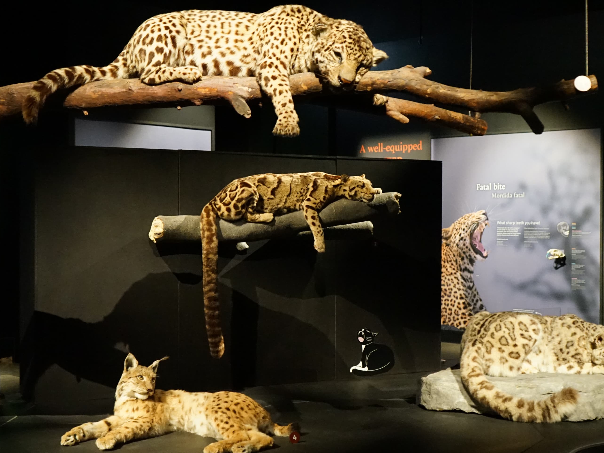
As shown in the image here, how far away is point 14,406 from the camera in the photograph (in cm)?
581

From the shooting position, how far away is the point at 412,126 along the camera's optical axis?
9.54 m

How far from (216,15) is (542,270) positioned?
5020mm

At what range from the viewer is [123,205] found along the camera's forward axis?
604 cm

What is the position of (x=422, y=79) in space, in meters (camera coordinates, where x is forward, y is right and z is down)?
(5.57, 0.87, -1.06)

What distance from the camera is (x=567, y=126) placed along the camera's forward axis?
8.52 m

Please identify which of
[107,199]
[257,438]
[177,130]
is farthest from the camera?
[177,130]

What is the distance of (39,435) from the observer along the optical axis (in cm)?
502

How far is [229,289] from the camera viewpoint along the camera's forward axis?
6.45 meters

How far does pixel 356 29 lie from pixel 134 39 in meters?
1.50

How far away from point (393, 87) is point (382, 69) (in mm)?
4432

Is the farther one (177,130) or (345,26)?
(177,130)

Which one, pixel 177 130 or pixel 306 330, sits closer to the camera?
pixel 306 330

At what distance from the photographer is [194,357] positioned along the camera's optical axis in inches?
250

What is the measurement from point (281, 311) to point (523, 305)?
11.1 feet

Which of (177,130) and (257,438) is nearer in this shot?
(257,438)

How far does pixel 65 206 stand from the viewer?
5857 millimetres

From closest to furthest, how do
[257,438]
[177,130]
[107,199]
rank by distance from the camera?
[257,438] < [107,199] < [177,130]

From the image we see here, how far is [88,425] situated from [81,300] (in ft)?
4.13

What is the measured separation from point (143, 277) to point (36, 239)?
2.84 feet

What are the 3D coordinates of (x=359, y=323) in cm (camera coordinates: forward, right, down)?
(706, 53, 89)

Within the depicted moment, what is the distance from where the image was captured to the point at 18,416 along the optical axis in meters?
5.51

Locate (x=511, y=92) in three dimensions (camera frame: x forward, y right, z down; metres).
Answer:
(5.66, 1.54, -0.98)
